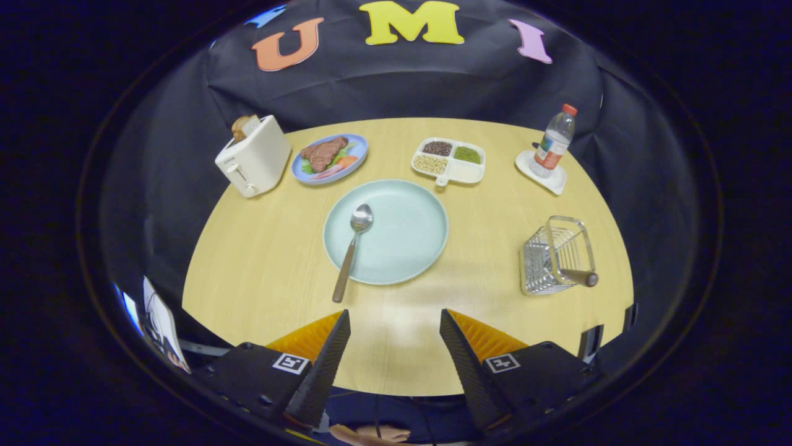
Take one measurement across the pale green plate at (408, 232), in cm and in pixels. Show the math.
Actual size ≈ 20.2 cm
Edge pixels: (324, 243), (448, 221)
Apparent size = sqrt((448 - 324)^2 + (243 - 221)^2) = 126 px
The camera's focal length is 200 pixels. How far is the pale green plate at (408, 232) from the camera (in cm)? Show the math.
Depth = focal length * actual size / apparent size = 200 * 20.2 / 126 = 32.1 cm
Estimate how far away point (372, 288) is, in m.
0.278
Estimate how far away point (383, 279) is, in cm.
26.7
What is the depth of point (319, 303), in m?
0.266
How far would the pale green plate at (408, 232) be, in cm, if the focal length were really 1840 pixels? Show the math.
Depth = focal length * actual size / apparent size = 1840 * 20.2 / 126 = 295.0 cm
